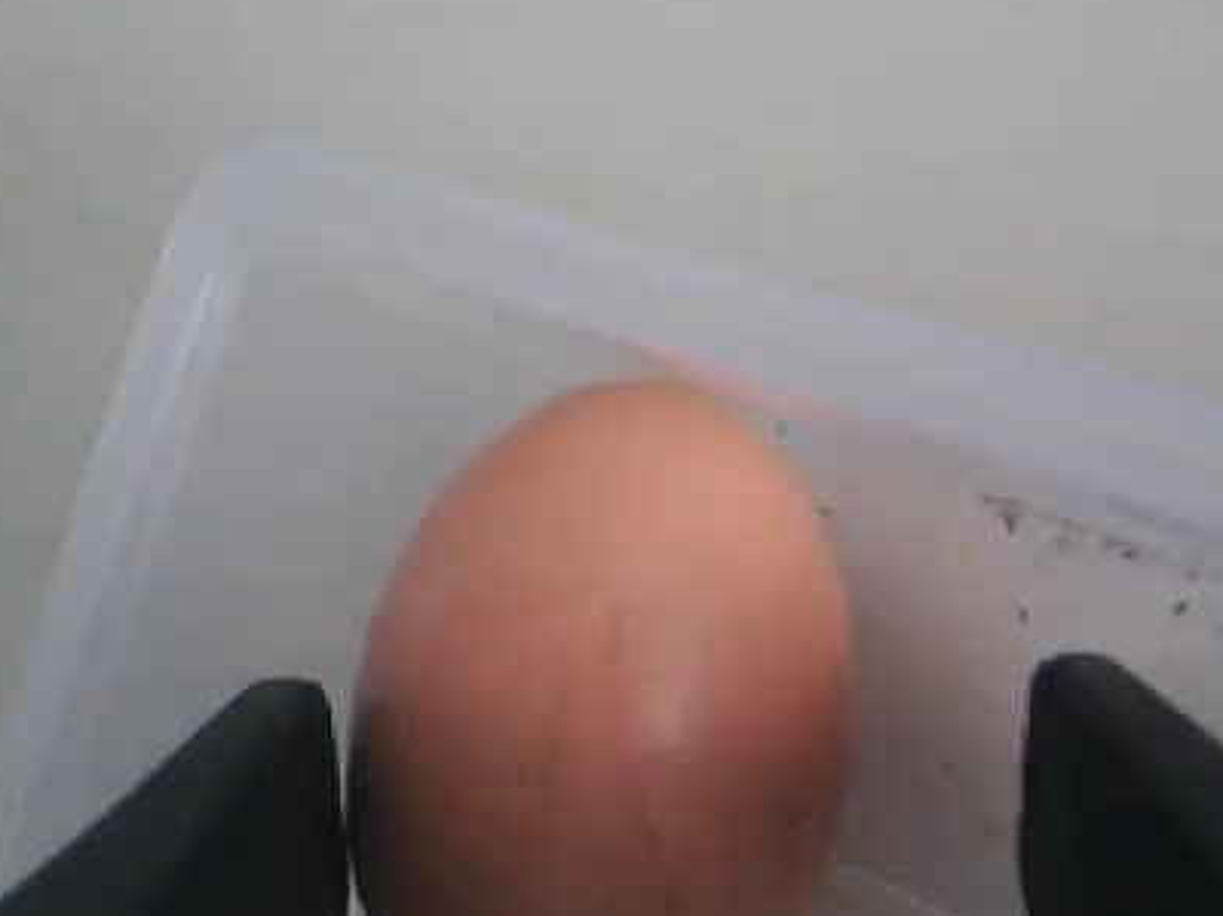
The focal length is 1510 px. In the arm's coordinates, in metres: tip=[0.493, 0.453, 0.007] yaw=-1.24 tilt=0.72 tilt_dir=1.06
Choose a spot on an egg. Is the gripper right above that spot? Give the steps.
Egg: pixel (599, 764)
Where the gripper would land: (679, 786)
Error right in the picture: about 0.003 m
Error up in the picture: about 0.003 m
Picture right, in the arm's axes = (cos(yaw), sin(yaw)) = (cos(-1.24), sin(-1.24)) = (0.325, -0.946)
Picture up, in the arm's axes = (-sin(yaw), cos(yaw)) = (0.946, 0.325)
Move = error right * picture right + error up * picture up = 0.003 * (0.325, -0.946) + 0.003 * (0.946, 0.325) = (0.004, -0.002) m
Target = tip + move = (0.493, 0.453) + (0.004, -0.002) = (0.497, 0.451) m
Length of the move = sqrt(0.004^2 + (-0.002)^2) = 0.004 m
Lined up (within 0.02 m)? 0.004 < 0.02, so yes
